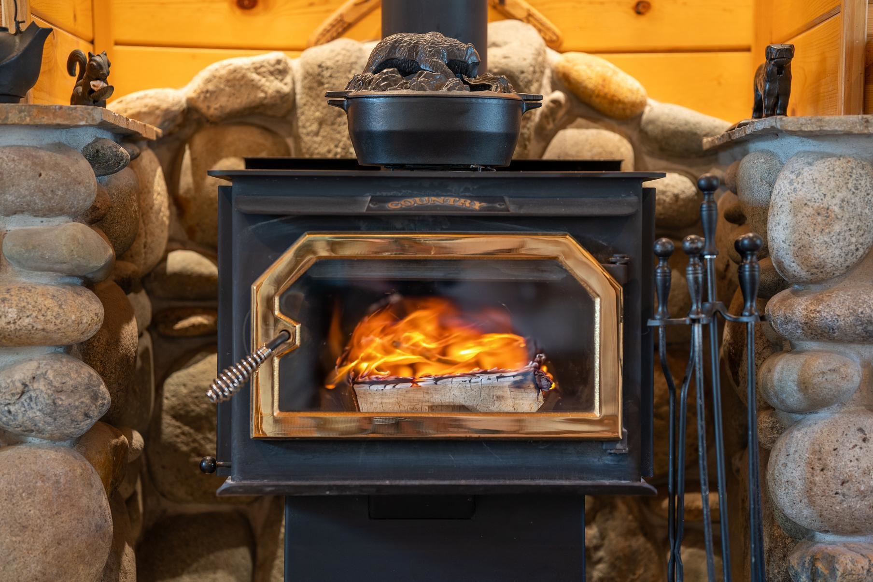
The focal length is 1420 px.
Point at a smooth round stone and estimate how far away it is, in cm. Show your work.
Pixel: (114, 349)
Opposite edges: (111, 281), (118, 425)
Size in the image = sqrt((118 - 111)^2 + (425 - 281)^2) = 144 px
Real size: about 22.8 cm
Depth = focal length * real size / size in the image = 1420 * 22.8 / 144 = 224.8 cm
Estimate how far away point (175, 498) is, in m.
2.511
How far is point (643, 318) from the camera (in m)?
2.085
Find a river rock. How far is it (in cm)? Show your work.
Pixel: (184, 432)
Opposite edges: (177, 501), (195, 354)
Size in the image = sqrt((195 - 177)^2 + (501 - 354)^2) = 148 px
Real size: about 25.9 cm
Depth = focal length * real size / size in the image = 1420 * 25.9 / 148 = 248.5 cm
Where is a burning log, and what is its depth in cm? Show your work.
Pixel: (456, 392)
Opposite edges: (356, 396), (550, 385)
Size in the image = sqrt((550 - 356)^2 + (396 - 385)^2) = 194 px
Real size: about 28.4 cm
Depth = focal length * real size / size in the image = 1420 * 28.4 / 194 = 207.9 cm
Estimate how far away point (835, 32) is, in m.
2.296
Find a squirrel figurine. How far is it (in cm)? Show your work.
Pixel: (90, 78)
Opposite edges: (83, 52), (95, 106)
Size in the image = sqrt((95 - 83)^2 + (106 - 52)^2) = 55 px
Real size: about 8.6 cm
Depth = focal length * real size / size in the image = 1420 * 8.6 / 55 = 222.0 cm
